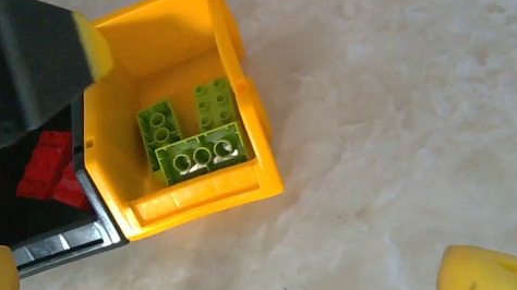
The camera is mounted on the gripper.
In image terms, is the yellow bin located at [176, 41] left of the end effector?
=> yes
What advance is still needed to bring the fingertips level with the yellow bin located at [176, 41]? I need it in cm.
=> The yellow bin located at [176, 41]: 31.3 centimeters.
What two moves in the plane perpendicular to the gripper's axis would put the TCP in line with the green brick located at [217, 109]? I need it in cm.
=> In the gripper's own frame, pointing the fingers straight at the green brick located at [217, 109] calls for a shift of 0.6 centimeters left and 8.2 centimeters down.
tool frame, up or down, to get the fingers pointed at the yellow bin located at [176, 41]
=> In the gripper's own frame, the vertical direction toward the yellow bin located at [176, 41] is down.
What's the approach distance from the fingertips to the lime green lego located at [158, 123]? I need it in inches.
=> Around 10.1 inches forward.
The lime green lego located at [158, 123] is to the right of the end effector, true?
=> no
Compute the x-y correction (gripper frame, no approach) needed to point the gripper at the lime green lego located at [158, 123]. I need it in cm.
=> The sideways and vertical offset from the gripper's axis to the lime green lego located at [158, 123] is 5.7 centimeters left and 10.1 centimeters down.
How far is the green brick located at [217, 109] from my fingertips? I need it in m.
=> About 0.258 meters from the green brick located at [217, 109].
